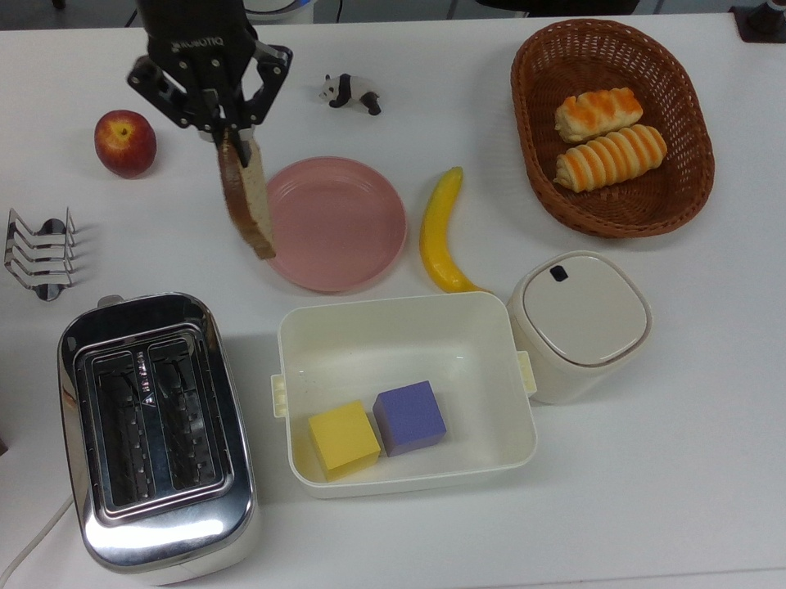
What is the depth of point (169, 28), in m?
0.502
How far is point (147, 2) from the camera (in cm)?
49.4
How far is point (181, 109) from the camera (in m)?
0.583
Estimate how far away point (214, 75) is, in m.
0.544
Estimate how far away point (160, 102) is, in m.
0.576
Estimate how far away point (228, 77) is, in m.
0.548
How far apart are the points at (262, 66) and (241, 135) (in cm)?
6.5
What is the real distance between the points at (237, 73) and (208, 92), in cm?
4.1
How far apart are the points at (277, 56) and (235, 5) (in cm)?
4.9
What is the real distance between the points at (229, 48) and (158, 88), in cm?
7.3
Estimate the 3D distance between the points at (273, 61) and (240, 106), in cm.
5.8
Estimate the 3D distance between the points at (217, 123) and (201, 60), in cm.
6.4
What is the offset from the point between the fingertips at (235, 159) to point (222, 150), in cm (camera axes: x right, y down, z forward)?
-0.9, -0.5, -1.7
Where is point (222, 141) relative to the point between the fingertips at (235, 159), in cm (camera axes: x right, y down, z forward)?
-0.9, -1.2, -1.6
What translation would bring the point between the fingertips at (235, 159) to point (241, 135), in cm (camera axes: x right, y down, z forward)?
0.9, -1.5, -2.8
